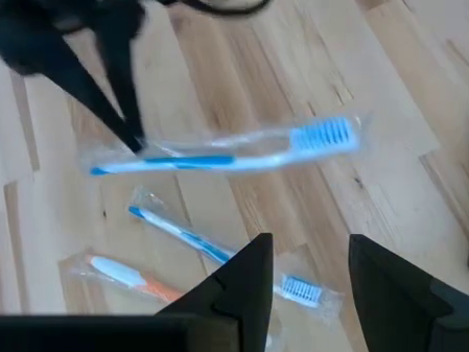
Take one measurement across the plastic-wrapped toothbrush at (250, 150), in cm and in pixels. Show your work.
True size ≈ 25.1 cm
Endpoints: (95, 175), (358, 134)
Apparent size = sqrt((358 - 95)^2 + (175 - 134)^2) = 266 px
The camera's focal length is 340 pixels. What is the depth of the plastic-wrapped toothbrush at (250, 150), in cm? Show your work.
Depth = focal length * true size / apparent size = 340 * 25.1 / 266 = 32.1 cm
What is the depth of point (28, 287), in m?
0.312
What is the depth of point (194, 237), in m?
0.294
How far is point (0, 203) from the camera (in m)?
0.340
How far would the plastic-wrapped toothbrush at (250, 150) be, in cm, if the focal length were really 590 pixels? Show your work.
Depth = focal length * true size / apparent size = 590 * 25.1 / 266 = 55.7 cm
